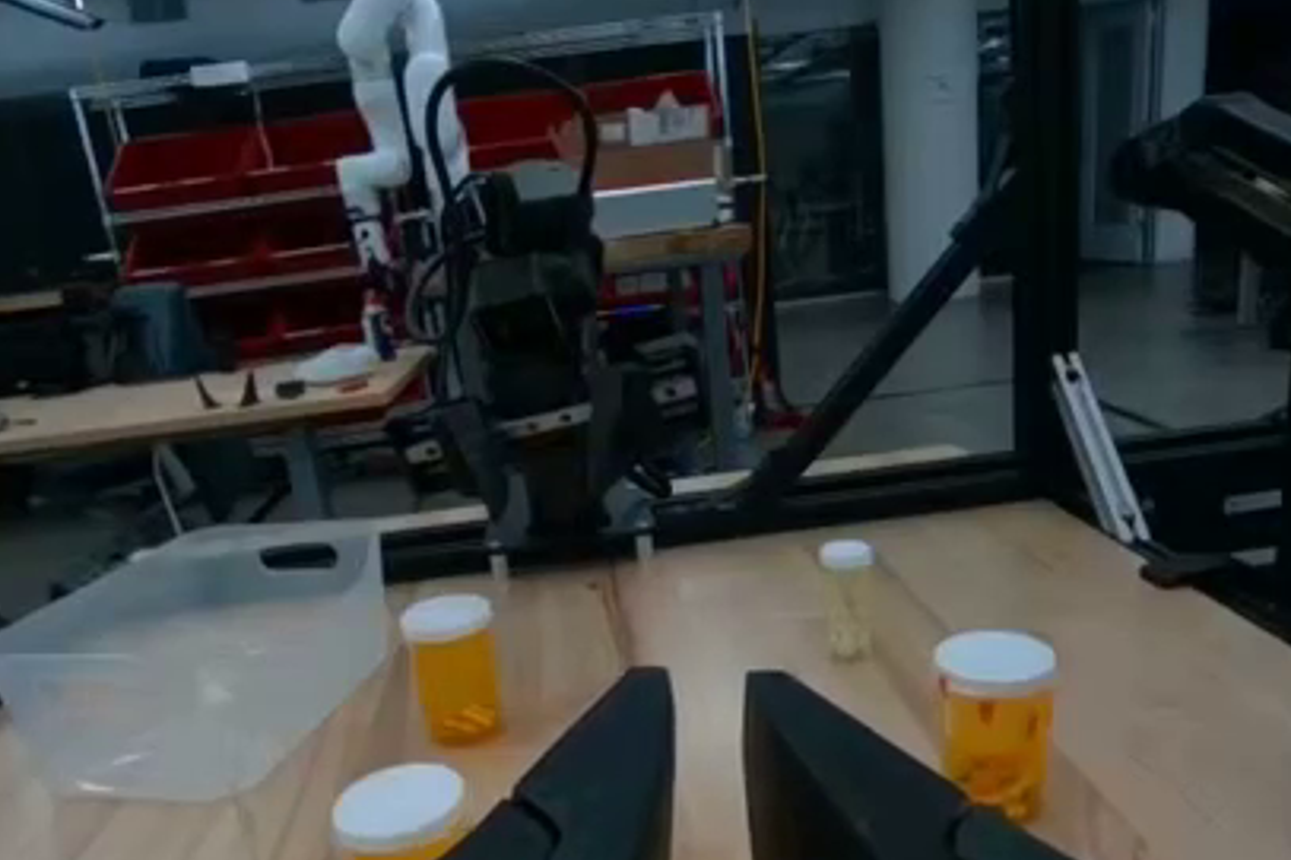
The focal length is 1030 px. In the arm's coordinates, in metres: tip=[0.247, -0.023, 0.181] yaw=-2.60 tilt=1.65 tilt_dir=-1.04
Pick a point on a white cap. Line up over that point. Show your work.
White cap: pixel (401, 807)
Spot straight below the gripper: below the picture
Gap right in the picture: about -0.101 m
Gap up in the picture: about 0.211 m
Picture right, in the arm's axes = (cos(yaw), sin(yaw)) = (cos(-2.60), sin(-2.60)) = (-0.857, -0.516)
Picture up, in the arm's axes = (-sin(yaw), cos(yaw)) = (0.516, -0.857)
Move = gap right * picture right + gap up * picture up = -0.101 * (-0.857, -0.516) + 0.211 * (0.516, -0.857) = (0.195, -0.129) m
Target = tip + move = (0.247, -0.023) + (0.195, -0.129) = (0.442, -0.152) m
Distance to move = sqrt(0.195^2 + (-0.129)^2) = 0.234 m
Lined up before the move (within 0.02 m)? 0.234 >= 0.02, so no
